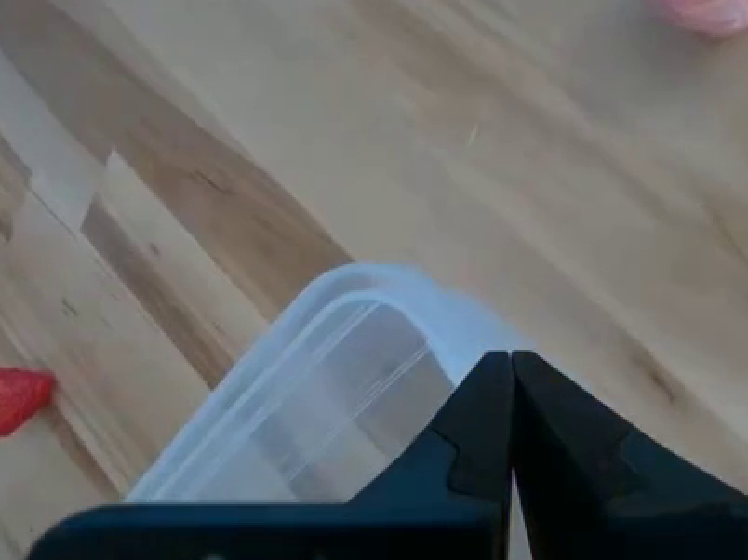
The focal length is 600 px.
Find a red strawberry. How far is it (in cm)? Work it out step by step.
Location: (6, 393)
Endpoints: (7, 369), (7, 434)
Apparent size = 434 - 369 = 65 px
Actual size: about 2.9 cm
Depth = focal length * actual size / apparent size = 600 * 2.9 / 65 = 26.8 cm
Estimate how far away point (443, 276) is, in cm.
17.5
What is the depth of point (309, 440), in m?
0.20
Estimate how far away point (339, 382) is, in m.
0.19
